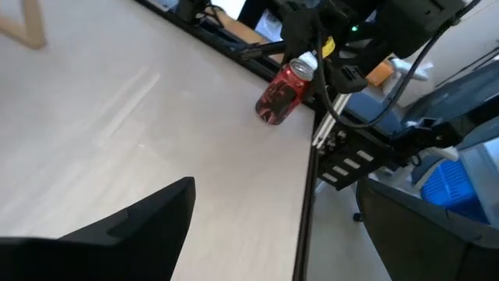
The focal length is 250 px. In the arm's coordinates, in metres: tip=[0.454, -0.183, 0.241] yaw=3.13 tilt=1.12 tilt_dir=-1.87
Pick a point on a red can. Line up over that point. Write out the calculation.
Red can: at (282, 94)
Where the gripper would land: below the picture
Offset right in the picture ≈ 0.134 m
Offset up in the picture ≈ 0.298 m
Picture right, in the arm's axes = (cos(yaw), sin(yaw)) = (cos(3.13), sin(3.13)) = (-1.000, 0.012)
Picture up, in the arm's axes = (-sin(yaw), cos(yaw)) = (-0.012, -1.000)
Move = offset right × picture right + offset up × picture up = 0.134 × (-1.000, 0.012) + 0.298 × (-0.012, -1.000) = (-0.138, -0.296) m
Target = tip + move = (0.454, -0.183) + (-0.138, -0.296) = (0.316, -0.479) m
Distance to move = √((-0.138)² + (-0.296)²) = 0.327 m
Lined up before moving (within 0.02 m)? 0.327 ≥ 0.02, so no
